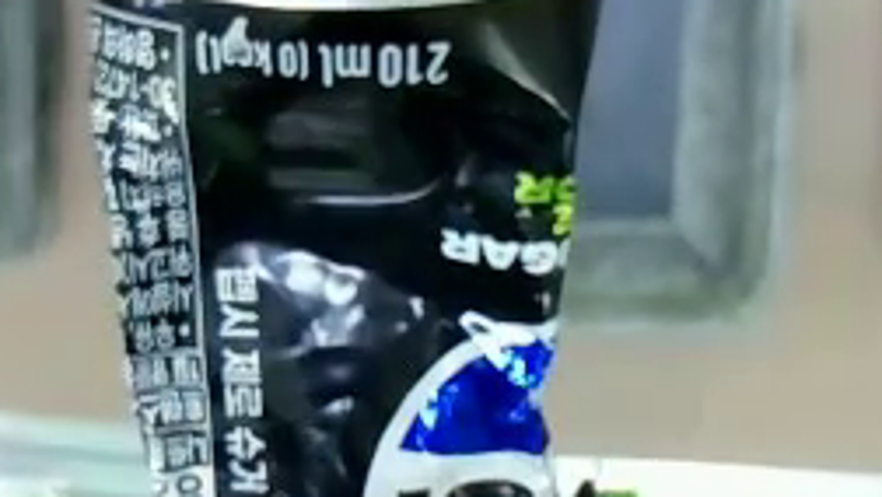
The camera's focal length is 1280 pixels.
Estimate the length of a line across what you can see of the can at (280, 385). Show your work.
True size: about 3.8 cm
Edges: (128, 382), (541, 392)
Apparent size = sqrt((541 - 128)^2 + (392 - 382)^2) = 413 px
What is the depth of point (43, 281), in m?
0.67
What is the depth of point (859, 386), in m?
0.61
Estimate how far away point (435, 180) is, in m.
0.10
